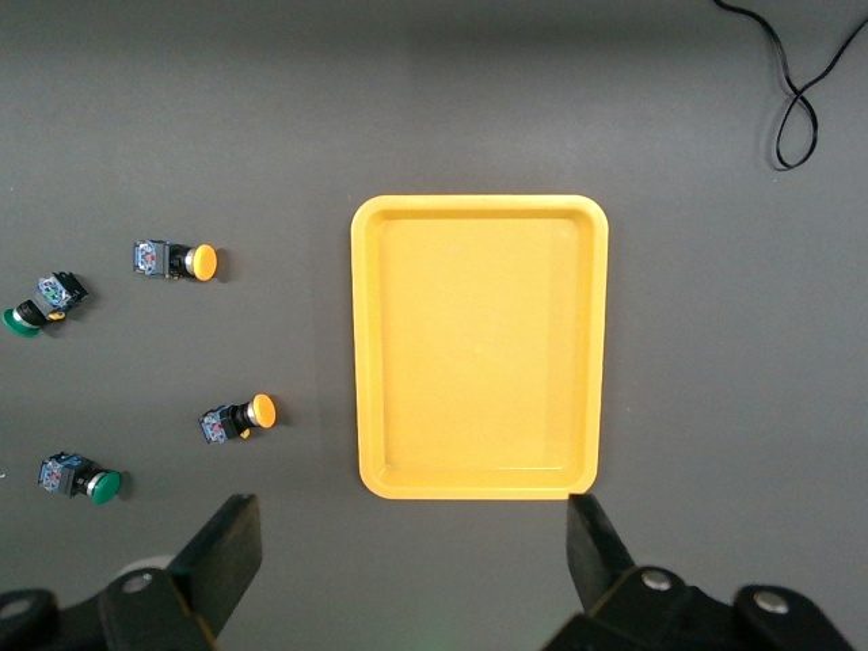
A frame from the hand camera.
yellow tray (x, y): 479,346
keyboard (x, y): No keyboard in this image
